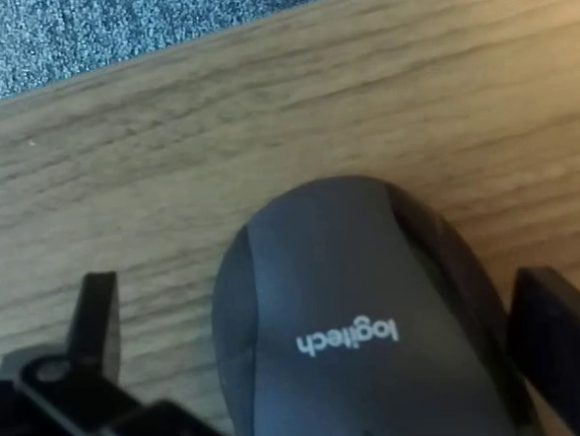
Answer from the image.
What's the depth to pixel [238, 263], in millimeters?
169 mm
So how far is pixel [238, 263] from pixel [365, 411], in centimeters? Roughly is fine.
5 cm
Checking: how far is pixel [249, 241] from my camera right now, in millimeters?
170 mm
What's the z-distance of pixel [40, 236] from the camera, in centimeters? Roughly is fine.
19 cm
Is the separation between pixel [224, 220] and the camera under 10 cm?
no
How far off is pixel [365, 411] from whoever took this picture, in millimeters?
145 mm
